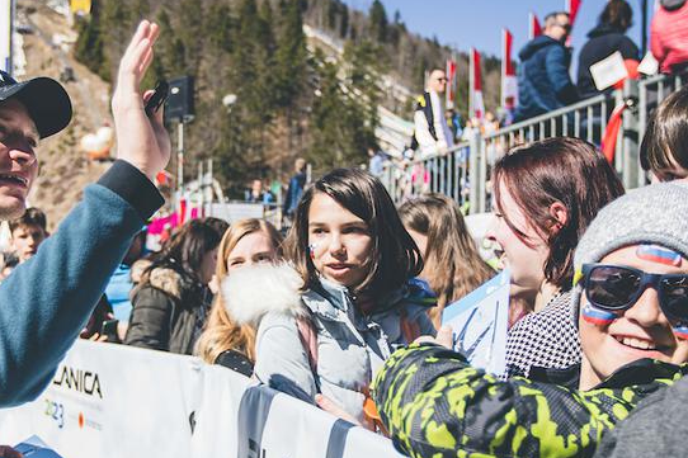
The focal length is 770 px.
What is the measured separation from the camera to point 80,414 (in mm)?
3217

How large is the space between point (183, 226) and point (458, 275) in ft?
6.55

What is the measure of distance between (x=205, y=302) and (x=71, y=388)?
4.57 ft

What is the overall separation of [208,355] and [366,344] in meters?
0.79

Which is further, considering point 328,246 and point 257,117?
point 257,117

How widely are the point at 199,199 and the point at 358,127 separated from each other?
2508 centimetres

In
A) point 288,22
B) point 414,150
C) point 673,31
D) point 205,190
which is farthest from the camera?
point 288,22

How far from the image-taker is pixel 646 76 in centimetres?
559

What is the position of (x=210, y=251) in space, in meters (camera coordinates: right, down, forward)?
(-0.83, 0.14, 4.75)

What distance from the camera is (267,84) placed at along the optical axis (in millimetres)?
52315

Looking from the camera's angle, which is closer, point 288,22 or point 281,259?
point 281,259

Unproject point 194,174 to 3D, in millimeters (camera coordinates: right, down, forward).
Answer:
(-8308, -3010, 42774)

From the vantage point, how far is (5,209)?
1.61 metres

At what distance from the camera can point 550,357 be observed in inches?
71.0

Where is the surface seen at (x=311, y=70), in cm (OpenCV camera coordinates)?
(-241, -1141, 5662)

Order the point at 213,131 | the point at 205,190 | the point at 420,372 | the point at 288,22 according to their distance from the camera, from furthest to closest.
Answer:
the point at 288,22, the point at 213,131, the point at 205,190, the point at 420,372

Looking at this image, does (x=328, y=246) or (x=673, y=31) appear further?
(x=673, y=31)

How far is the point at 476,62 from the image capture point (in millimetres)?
12236

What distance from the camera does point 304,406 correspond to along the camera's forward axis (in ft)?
6.02

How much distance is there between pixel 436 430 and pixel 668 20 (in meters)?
4.86

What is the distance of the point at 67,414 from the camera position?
3328 millimetres

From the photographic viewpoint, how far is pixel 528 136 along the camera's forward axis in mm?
7165

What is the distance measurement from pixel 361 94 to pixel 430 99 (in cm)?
3949
